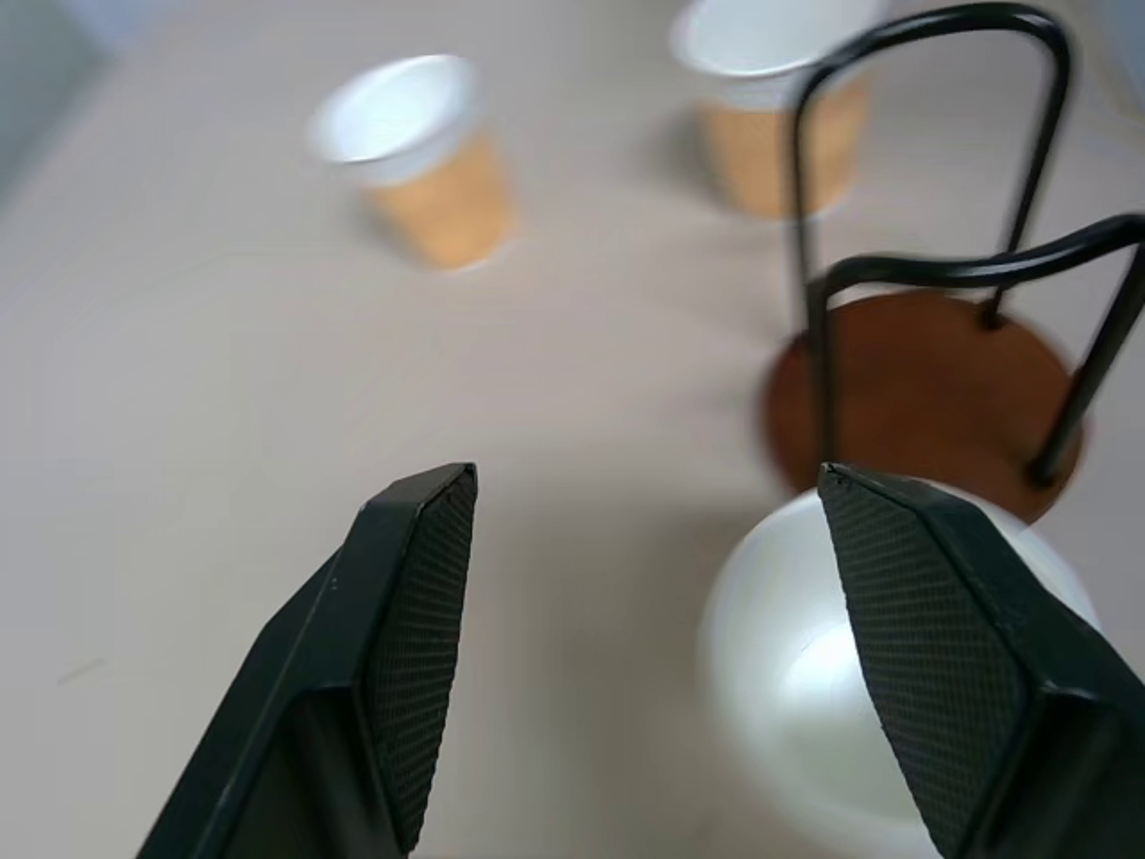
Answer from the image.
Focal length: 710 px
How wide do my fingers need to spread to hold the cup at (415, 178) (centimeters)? around 7 cm
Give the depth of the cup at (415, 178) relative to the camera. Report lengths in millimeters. around 318 mm
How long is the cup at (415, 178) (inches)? around 4 in
